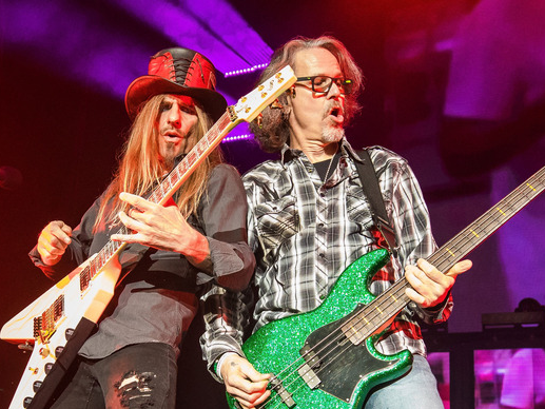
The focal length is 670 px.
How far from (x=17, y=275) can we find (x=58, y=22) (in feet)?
7.01

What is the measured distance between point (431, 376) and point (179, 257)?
1.03 metres

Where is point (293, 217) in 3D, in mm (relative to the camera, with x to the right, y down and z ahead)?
(88, 55, 2764)

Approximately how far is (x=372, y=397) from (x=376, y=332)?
23 centimetres

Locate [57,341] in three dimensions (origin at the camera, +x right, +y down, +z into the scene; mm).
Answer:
(-793, 504, 2476)

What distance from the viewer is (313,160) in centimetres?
304

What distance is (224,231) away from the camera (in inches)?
100

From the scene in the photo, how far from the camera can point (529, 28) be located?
6.14 m

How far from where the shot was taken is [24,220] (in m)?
5.53

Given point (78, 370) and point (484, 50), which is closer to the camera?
point (78, 370)

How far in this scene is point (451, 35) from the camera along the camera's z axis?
255 inches

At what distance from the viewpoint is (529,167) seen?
604 cm

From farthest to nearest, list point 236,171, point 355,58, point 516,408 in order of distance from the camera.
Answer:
point 355,58
point 516,408
point 236,171

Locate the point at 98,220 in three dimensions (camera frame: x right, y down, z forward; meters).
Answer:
(-0.76, 0.07, 2.93)

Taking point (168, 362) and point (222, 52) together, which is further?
point (222, 52)

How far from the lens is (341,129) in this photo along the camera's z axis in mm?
2987

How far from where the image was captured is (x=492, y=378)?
5.53 meters

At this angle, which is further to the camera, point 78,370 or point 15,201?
point 15,201

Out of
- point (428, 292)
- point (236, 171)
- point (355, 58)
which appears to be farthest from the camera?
point (355, 58)

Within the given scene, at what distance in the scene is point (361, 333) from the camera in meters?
2.32

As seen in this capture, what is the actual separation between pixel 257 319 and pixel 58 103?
3.70 meters

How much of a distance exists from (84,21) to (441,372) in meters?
4.34

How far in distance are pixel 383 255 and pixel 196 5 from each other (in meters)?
4.52
